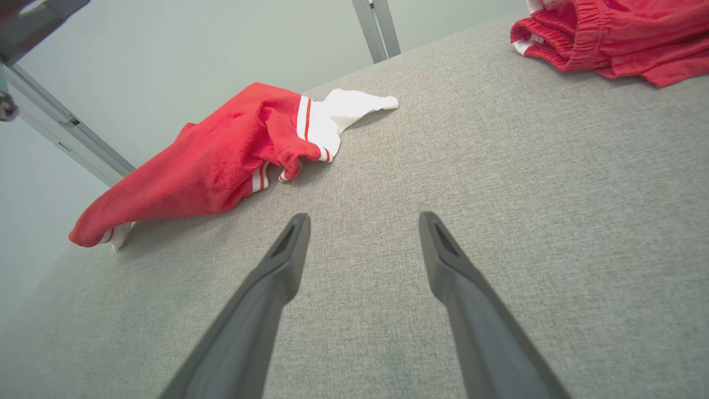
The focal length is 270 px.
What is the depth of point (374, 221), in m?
0.206
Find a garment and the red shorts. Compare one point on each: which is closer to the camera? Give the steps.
Garment: pixel (222, 155), depth ~ 25.2 cm
Red shorts: pixel (610, 28), depth ~ 18.3 cm
Comparison: 18.3 < 25.2
Closer to the camera: red shorts
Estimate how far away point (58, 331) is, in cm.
29.5
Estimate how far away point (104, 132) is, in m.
0.904
